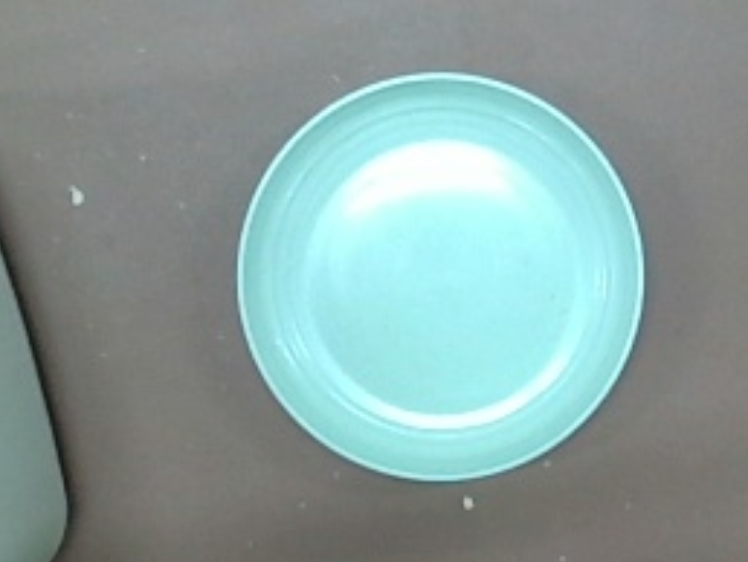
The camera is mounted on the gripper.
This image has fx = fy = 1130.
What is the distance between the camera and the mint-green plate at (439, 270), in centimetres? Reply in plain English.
The mint-green plate at (439, 270) lies at roughly 56.3 cm from the camera.
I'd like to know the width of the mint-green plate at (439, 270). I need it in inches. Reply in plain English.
The real-world width of the mint-green plate at (439, 270) is close to 7.7 in.
